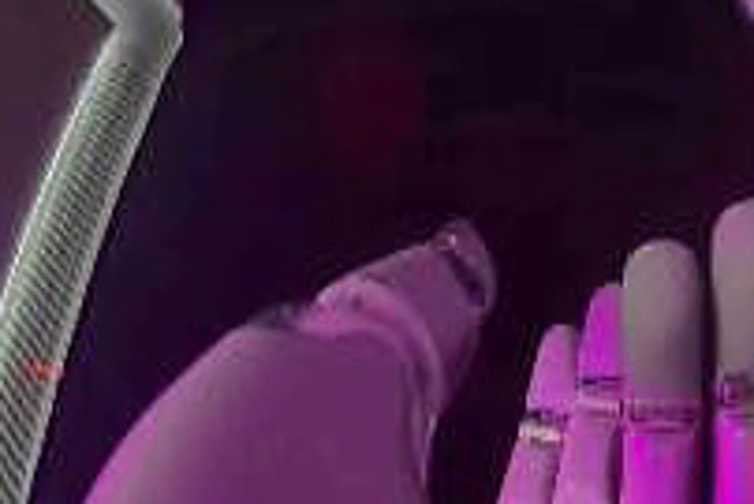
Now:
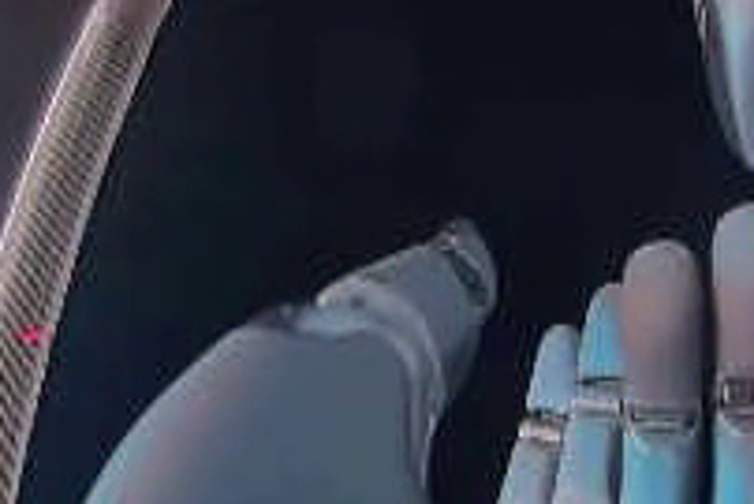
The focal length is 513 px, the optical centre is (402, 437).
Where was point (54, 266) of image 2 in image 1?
[62, 302]
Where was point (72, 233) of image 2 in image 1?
[81, 269]
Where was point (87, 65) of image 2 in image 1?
[98, 101]
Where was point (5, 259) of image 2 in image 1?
[13, 293]
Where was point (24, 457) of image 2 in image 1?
[29, 492]
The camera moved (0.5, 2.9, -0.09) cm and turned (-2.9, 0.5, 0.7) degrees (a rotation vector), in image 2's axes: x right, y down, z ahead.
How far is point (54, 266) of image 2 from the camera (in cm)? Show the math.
Match in image 1: (62, 302)
Lens distortion: too large to triangulate
Depth: about 123.7 cm
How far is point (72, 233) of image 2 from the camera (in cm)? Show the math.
Match in image 1: (81, 269)
Lens distortion: too large to triangulate
Depth: about 127.5 cm
